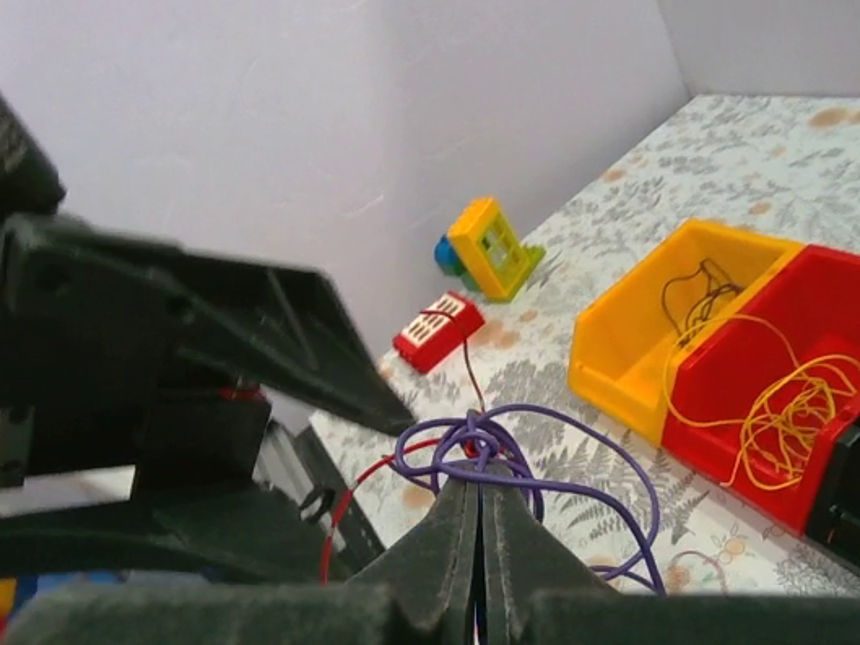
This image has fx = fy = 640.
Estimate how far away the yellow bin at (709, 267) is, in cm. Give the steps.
Actual span ~ 18.3 cm
Edges: (598, 408), (729, 228)
Apparent span = sqrt((729 - 598)**2 + (408 - 228)**2) = 223 px
Depth = focal length * actual span / apparent span = 640 * 18.3 / 223 = 52.5 cm
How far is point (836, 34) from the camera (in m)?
0.676
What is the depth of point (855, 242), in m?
0.555
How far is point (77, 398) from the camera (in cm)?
20.2
